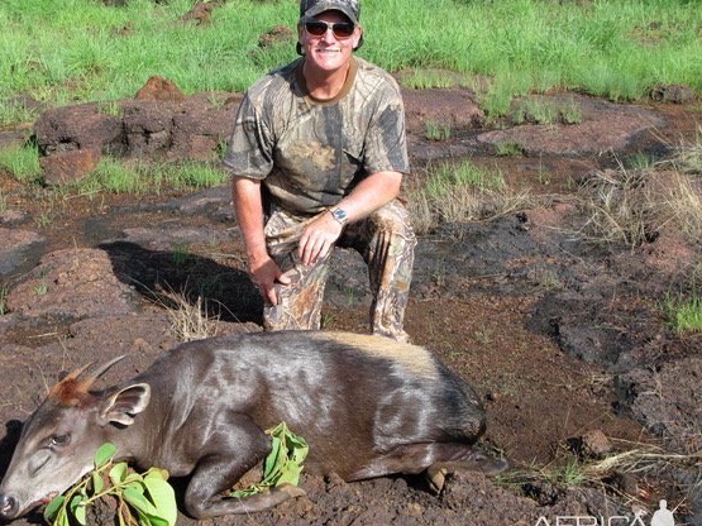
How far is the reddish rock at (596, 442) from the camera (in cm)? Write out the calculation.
Endpoints: (580, 444), (612, 444)
True span ≈ 13.5 cm
Span in pixels = 612 − 580 = 32 px
Focal length ≈ 1070 px
Distance = focal length × true span / span in pixels = 1070 × 13.5 / 32 = 451.4 cm
